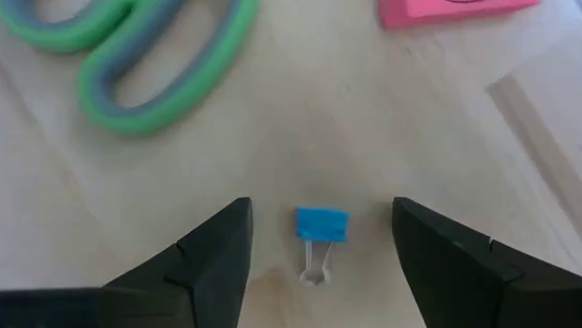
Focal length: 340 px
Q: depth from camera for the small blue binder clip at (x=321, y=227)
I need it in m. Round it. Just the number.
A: 0.10
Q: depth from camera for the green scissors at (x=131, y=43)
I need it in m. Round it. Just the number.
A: 0.11
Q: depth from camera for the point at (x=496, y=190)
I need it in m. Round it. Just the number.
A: 0.11
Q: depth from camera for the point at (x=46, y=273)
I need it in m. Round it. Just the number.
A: 0.11
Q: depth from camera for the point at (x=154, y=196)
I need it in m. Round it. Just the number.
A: 0.11
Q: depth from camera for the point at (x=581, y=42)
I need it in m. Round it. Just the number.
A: 0.11
